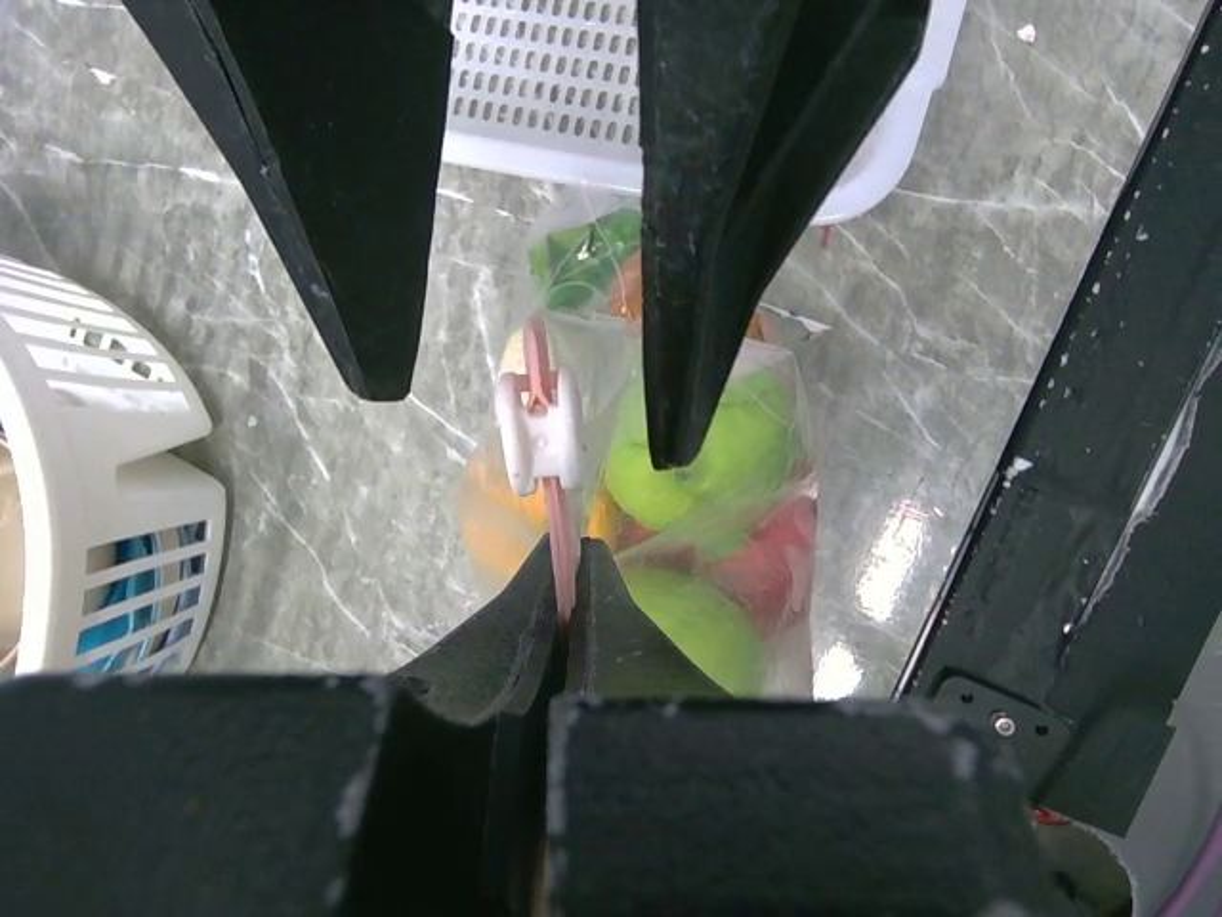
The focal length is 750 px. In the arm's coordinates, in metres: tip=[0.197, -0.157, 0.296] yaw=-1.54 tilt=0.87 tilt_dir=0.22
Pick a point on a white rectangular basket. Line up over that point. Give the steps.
White rectangular basket: at (545, 67)
Spot straight below the gripper: (710, 479)
Offset right in the picture ≈ -0.099 m
Offset up in the picture ≈ 0.241 m
Picture right, in the arm's axes = (cos(yaw), sin(yaw)) = (cos(-1.54), sin(-1.54)) = (0.031, -1.000)
Picture up, in the arm's axes = (-sin(yaw), cos(yaw)) = (1.000, 0.031)
Move = offset right · picture right + offset up · picture up = -0.099 · (0.031, -1.000) + 0.241 · (1.000, 0.031) = (0.238, 0.106) m
Target = tip + move = (0.197, -0.157) + (0.238, 0.106) = (0.435, -0.051) m
Length of the move = √(0.238² + 0.106²) = 0.261 m
Lined up to begin with (within 0.02 m)? 0.261 ≥ 0.02, so no
